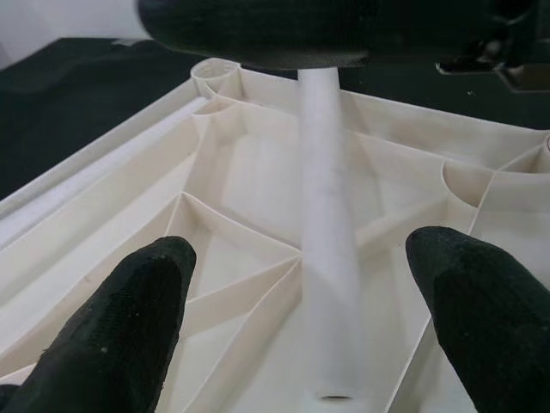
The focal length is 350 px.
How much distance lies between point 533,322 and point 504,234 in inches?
5.64

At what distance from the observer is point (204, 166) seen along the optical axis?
0.254 meters

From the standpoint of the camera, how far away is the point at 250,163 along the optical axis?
0.265m

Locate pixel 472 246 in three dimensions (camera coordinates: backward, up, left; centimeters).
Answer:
(-7.9, -0.9, -4.4)

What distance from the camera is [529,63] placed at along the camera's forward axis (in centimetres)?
6.9

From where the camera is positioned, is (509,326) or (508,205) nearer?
(509,326)

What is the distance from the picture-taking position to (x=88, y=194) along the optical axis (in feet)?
0.733

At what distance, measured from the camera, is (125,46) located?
533mm

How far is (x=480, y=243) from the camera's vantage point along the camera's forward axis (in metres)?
0.080

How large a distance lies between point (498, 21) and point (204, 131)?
0.218 m

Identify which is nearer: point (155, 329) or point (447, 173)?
point (155, 329)

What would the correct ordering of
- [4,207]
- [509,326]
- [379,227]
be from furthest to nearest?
1. [4,207]
2. [379,227]
3. [509,326]

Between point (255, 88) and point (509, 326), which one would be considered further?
point (255, 88)

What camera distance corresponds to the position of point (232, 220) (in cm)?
21.6

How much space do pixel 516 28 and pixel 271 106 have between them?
0.243 m

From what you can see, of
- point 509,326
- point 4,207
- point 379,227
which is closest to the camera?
point 509,326

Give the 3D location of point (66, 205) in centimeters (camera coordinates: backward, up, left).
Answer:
(-22.4, 0.1, 13.6)

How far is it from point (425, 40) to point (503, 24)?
1.5cm

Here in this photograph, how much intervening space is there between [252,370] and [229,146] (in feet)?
0.565

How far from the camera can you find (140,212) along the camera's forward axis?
22.9cm

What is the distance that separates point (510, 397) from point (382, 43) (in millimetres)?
65

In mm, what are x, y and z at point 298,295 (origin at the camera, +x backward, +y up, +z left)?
(-173, -44, -10)

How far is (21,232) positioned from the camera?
221 mm
